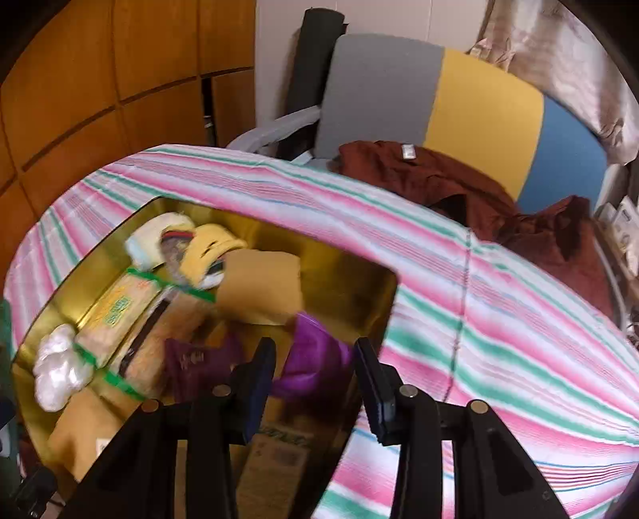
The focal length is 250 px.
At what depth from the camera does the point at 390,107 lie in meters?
0.63

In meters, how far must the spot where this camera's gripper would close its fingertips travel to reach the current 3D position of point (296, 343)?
0.03

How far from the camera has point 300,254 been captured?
0.20 m

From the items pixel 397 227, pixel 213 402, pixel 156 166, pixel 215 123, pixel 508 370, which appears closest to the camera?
pixel 213 402

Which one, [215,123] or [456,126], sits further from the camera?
[215,123]

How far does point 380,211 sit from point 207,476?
1.021 feet

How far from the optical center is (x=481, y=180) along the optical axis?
59.1 centimetres

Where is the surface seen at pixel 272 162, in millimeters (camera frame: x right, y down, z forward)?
(-72, -198, 382)

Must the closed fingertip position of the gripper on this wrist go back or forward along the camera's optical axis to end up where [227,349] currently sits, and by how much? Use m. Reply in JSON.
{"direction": "forward", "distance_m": 0.020}

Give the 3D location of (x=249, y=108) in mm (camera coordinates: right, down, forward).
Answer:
(-340, -894, 1031)

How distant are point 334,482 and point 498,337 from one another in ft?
0.66

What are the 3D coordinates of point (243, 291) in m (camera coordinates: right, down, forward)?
(-0.051, 0.009, 0.173)

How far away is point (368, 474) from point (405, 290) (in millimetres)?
160

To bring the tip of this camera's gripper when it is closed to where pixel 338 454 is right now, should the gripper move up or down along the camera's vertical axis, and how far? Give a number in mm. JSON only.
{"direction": "down", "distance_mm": 48}

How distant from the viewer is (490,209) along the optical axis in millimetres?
594

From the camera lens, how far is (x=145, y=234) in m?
0.20

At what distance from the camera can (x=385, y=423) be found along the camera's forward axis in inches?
2.60

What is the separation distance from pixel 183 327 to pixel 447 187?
66.2 centimetres

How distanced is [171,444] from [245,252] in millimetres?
160

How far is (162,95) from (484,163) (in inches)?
44.62

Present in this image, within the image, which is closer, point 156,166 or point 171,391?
point 171,391

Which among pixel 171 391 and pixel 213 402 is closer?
pixel 213 402

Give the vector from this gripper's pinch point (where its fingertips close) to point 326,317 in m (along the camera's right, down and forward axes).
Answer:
(0.009, -0.004, 0.070)

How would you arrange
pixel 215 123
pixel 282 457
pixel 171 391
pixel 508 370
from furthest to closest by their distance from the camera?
pixel 215 123
pixel 508 370
pixel 171 391
pixel 282 457

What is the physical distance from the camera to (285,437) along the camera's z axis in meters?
0.11

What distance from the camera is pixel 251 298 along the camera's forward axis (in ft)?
0.57

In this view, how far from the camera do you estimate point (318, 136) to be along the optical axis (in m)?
0.79
